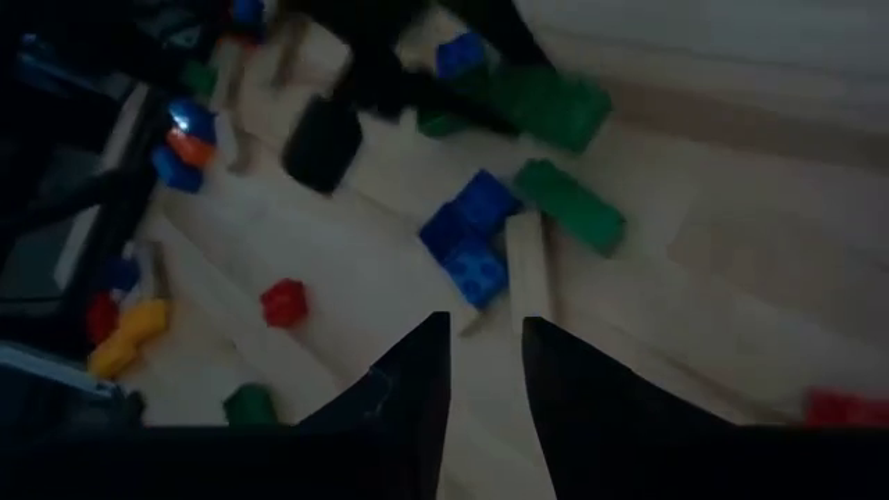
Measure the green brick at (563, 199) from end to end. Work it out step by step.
Real span ≈ 6.9 cm
Edge pixels: (522, 170), (620, 240)
Apparent span = √((620 − 522)² + (240 − 170)²) = 120 px
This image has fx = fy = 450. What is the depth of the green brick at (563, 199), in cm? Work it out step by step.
Distance = focal length × real span / apparent span = 450 × 6.9 / 120 = 25.9 cm
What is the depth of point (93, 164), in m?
0.837
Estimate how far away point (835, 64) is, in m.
0.224
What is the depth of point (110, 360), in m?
0.507
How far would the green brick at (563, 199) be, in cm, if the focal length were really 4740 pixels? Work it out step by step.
Distance = focal length × real span / apparent span = 4740 × 6.9 / 120 = 272.6 cm
